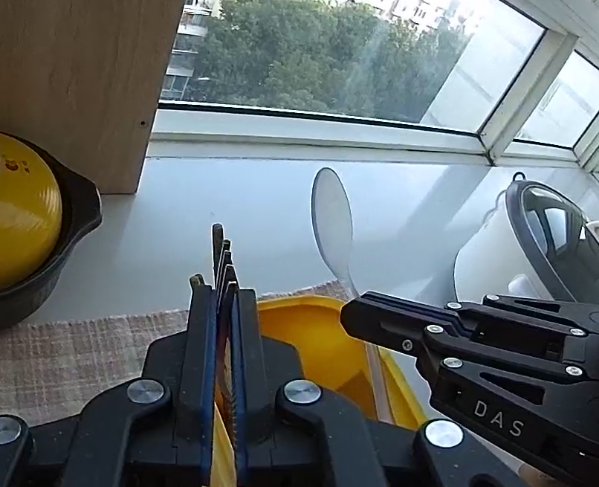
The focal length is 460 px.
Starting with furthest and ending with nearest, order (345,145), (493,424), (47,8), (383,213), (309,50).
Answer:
1. (345,145)
2. (383,213)
3. (309,50)
4. (47,8)
5. (493,424)

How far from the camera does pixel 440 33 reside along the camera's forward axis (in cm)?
64.6

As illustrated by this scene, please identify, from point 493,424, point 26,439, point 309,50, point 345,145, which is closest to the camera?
point 26,439

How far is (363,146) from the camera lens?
27.69 inches

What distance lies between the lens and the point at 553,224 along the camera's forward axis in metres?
0.514

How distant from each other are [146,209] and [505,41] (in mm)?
708

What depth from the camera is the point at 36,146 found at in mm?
320

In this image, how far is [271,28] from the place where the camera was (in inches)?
20.00

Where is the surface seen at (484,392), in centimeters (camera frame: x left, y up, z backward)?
(-6.1, -4.9, -13.6)

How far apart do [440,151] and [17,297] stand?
2.521 feet

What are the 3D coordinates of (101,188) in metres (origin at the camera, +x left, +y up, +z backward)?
(0.192, 0.052, -0.416)

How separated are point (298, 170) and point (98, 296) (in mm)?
329

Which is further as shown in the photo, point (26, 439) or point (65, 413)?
point (65, 413)

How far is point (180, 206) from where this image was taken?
462mm

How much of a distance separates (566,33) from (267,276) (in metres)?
0.767

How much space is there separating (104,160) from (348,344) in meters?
0.278

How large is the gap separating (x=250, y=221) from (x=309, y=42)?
250 mm

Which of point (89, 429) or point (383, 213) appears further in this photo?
point (383, 213)

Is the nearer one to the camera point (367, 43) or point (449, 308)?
point (449, 308)

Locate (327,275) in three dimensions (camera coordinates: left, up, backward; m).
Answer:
(-0.030, -0.034, -0.490)

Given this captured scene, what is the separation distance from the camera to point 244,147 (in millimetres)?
576

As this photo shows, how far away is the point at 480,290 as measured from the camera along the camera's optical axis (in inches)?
18.61

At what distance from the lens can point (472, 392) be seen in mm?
140
